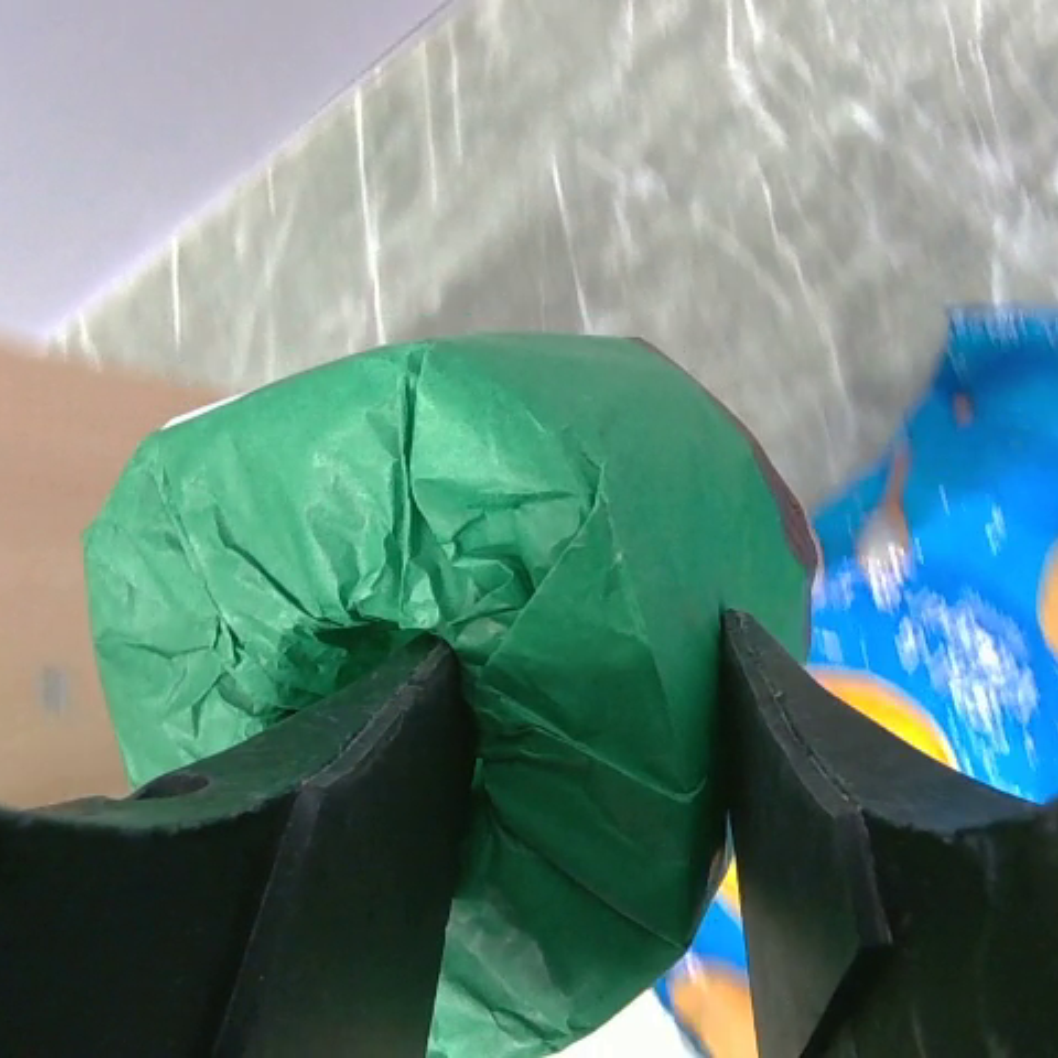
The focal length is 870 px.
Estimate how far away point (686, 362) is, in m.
0.381
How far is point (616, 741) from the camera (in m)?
0.118
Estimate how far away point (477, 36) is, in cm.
43.7
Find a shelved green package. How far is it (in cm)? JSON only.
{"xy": [541, 501], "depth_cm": 11.6}
